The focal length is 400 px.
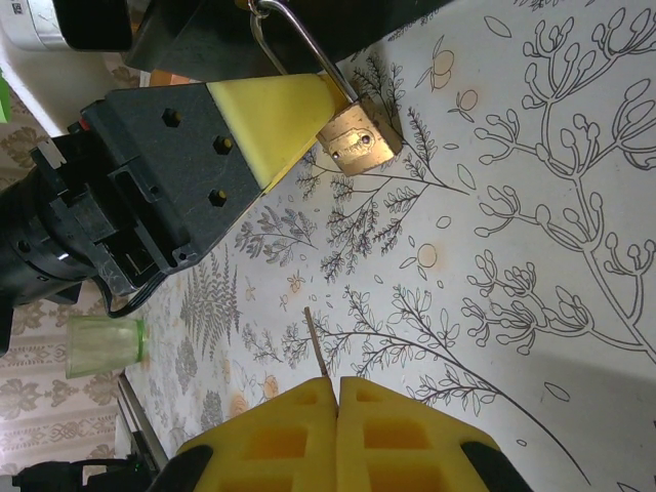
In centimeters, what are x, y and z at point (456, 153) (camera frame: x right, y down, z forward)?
(4.3, -3.2, 13.7)

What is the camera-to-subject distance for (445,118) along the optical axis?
142 millimetres

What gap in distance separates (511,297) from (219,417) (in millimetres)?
265

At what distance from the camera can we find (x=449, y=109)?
0.460 feet

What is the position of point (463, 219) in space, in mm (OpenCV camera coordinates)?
(44, -9, 133)

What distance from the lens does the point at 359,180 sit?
180mm

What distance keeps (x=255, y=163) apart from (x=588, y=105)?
94 mm

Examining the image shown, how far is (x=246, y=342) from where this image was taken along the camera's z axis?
0.274m

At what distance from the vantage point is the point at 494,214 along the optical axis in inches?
4.89

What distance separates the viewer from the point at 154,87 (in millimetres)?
121

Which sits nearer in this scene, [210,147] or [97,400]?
[210,147]

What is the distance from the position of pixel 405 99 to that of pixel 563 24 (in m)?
0.060

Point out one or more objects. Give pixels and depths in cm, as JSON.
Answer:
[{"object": "padlock", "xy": [358, 144], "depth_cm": 16.0}]

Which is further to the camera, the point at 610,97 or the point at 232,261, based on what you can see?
the point at 232,261

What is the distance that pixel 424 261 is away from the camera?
0.481ft

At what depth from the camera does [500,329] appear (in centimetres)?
12.1

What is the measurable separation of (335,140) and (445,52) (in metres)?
0.052

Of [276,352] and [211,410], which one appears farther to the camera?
[211,410]
